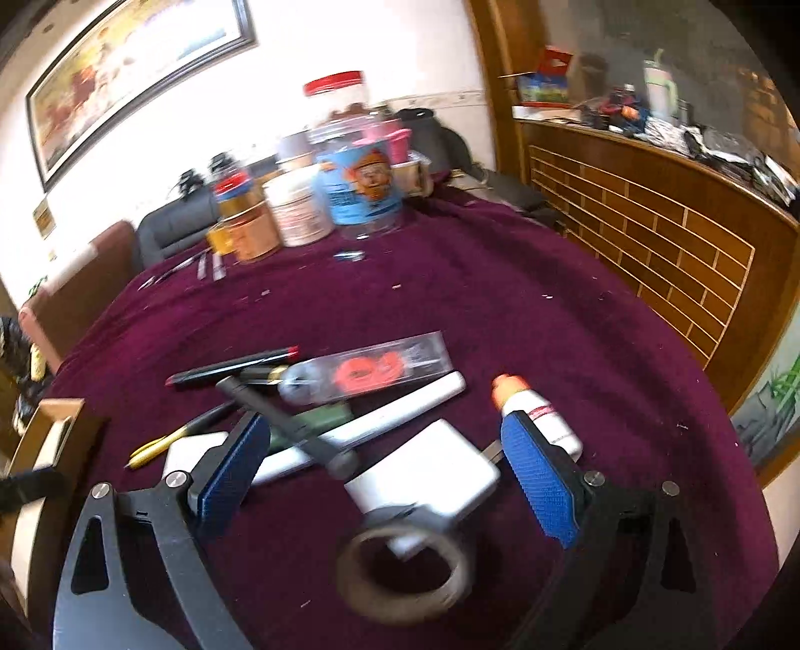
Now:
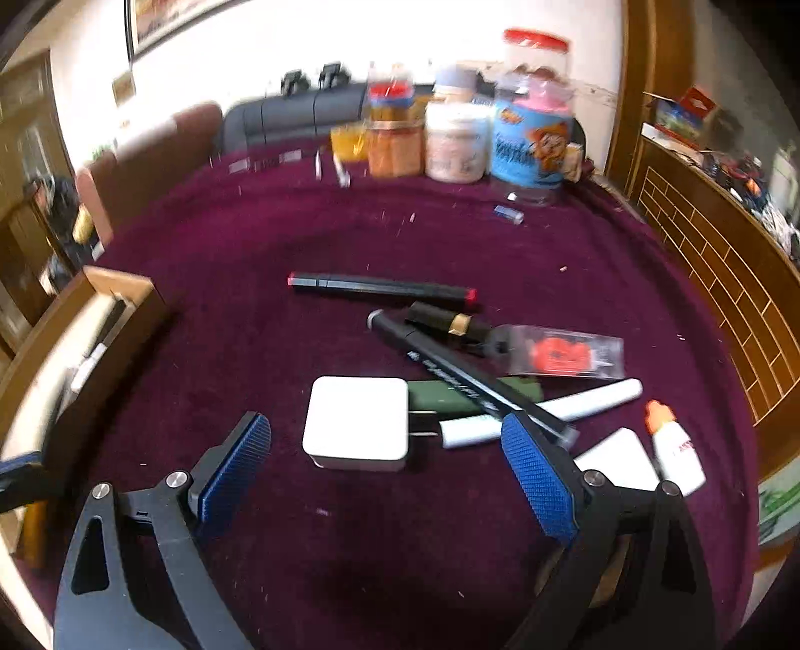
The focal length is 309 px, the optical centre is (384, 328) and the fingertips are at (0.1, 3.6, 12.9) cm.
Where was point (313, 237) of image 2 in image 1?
[193, 336]
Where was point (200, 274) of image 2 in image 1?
[120, 388]
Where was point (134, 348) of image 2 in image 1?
[82, 459]
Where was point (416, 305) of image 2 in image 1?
[246, 369]
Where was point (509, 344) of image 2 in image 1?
[306, 379]
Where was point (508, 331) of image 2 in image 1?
[304, 368]
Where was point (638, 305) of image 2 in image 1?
[488, 285]
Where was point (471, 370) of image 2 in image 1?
[274, 412]
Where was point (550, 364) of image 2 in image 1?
[353, 384]
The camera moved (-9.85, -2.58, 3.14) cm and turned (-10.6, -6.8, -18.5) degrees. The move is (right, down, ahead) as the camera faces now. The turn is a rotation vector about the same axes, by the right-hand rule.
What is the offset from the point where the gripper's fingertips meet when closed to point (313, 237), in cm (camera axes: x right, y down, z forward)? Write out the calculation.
In image 1: (193, 336)
Lens distortion: too large to triangulate
Depth by eye ≈ 30.0 cm
Right of the camera ≈ -7.2 cm
Down from the camera ≈ -9.3 cm
Offset = (right, down, depth) − fingertips = (-7.2, -9.3, 30.0) − (0.1, 3.6, 12.9) = (-7.3, -12.9, 17.1) cm
Between the fingers? no
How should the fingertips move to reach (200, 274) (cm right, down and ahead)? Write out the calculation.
In image 1: (120, 388)
Lens distortion: too large to triangulate
Depth by eye ≈ 27.7 cm
Right of the camera ≈ -19.1 cm
Down from the camera ≈ -5.7 cm
Offset = (right, down, depth) − fingertips = (-19.1, -5.7, 27.7) − (0.1, 3.6, 12.9) = (-19.2, -9.3, 14.8) cm
Between the fingers? no
